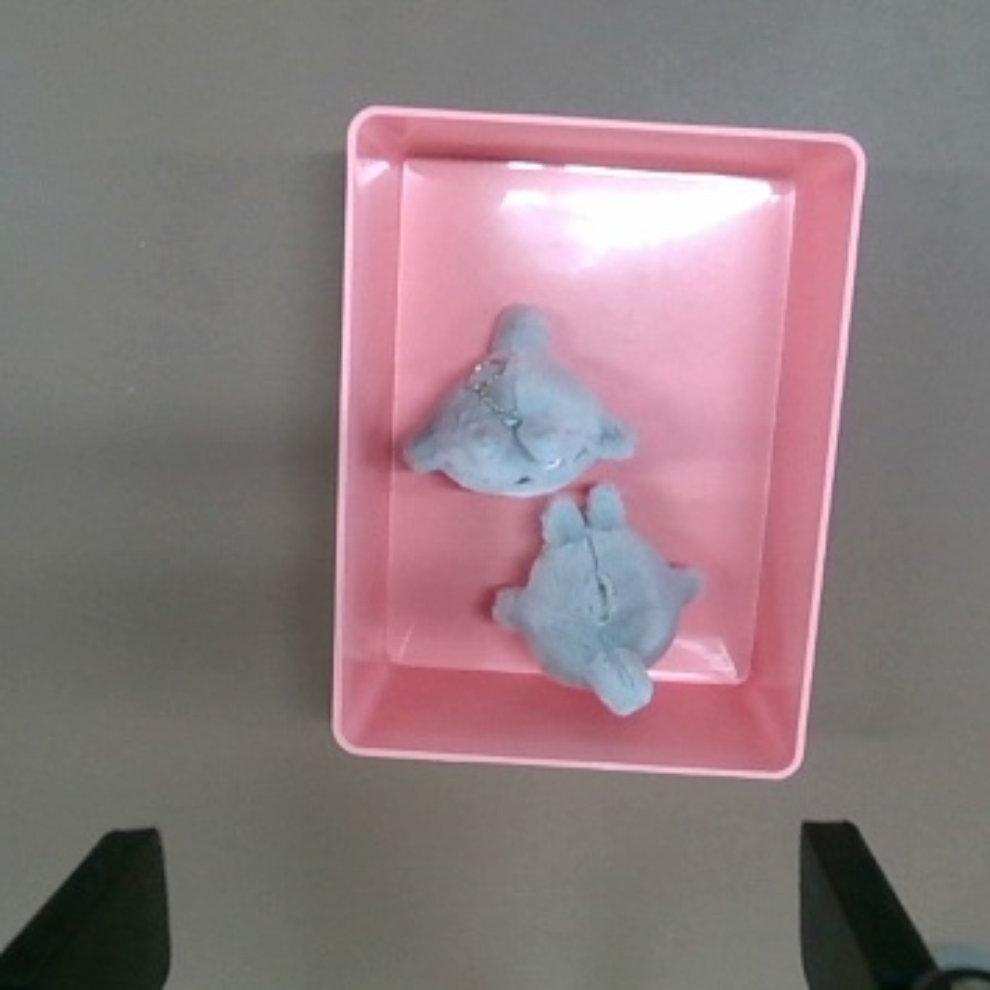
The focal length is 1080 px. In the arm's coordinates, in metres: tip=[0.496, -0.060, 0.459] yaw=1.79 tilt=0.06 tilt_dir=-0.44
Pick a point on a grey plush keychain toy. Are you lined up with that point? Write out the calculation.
Grey plush keychain toy: pixel (521, 426)
Where the gripper would land: (552, 444)
Gap right in the picture ≈ -0.015 m
Gap up in the picture ≈ 0.010 m
Picture right, in the arm's axes = (cos(yaw), sin(yaw)) = (cos(1.79), sin(1.79)) = (-0.217, 0.976)
Picture up, in the arm's axes = (-sin(yaw), cos(yaw)) = (-0.976, -0.217)
Move = gap right × picture right + gap up × picture up = -0.015 × (-0.217, 0.976) + 0.010 × (-0.976, -0.217) = (-0.007, -0.017) m
Goal = tip + move = (0.496, -0.060) + (-0.007, -0.017) = (0.489, -0.077) m
Length of the move = √((-0.007)² + (-0.017)²) = 0.018 m
Lined up (within 0.02 m)? 0.018 < 0.02, so yes
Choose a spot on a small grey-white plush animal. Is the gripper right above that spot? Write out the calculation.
Small grey-white plush animal: pixel (599, 607)
Where the gripper would land: (552, 444)
Gap right in the picture ≈ 0.024 m
Gap up in the picture ≈ -0.086 m
Picture right, in the arm's axes = (cos(yaw), sin(yaw)) = (cos(1.79), sin(1.79)) = (-0.217, 0.976)
Picture up, in the arm's axes = (-sin(yaw), cos(yaw)) = (-0.976, -0.217)
Move = gap right × picture right + gap up × picture up = 0.024 × (-0.217, 0.976) + (-0.086) × (-0.976, -0.217) = (0.079, 0.042) m
Goal = tip + move = (0.496, -0.060) + (0.079, 0.042) = (0.575, -0.018) m
Length of the move = √(0.079² + 0.042²) = 0.089 m
Lined up (within 0.02 m)? 0.089 ≥ 0.02, so no
